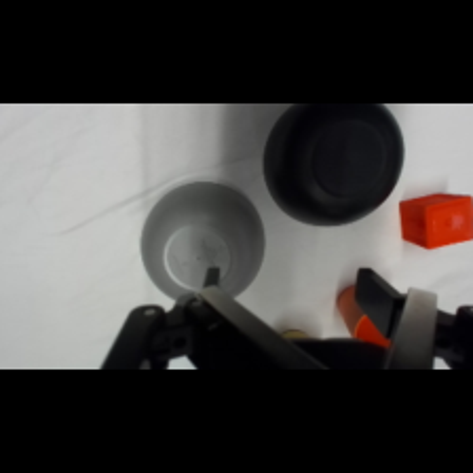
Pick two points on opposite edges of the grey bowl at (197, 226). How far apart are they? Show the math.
Real size ≈ 15.8 cm
Opposite edges: (142, 239), (265, 239)
Size in pixels = 265 - 142 = 123 px
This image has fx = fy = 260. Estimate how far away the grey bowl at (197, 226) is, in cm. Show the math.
Depth = focal length × real size / size in pixels = 260 × 15.8 / 123 = 33.4 cm
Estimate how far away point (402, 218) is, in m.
0.367
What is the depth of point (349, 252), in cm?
38.0
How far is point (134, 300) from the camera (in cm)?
39.0
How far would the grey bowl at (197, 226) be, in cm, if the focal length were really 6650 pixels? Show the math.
Depth = focal length × real size / size in pixels = 6650 × 15.8 / 123 = 854.2 cm
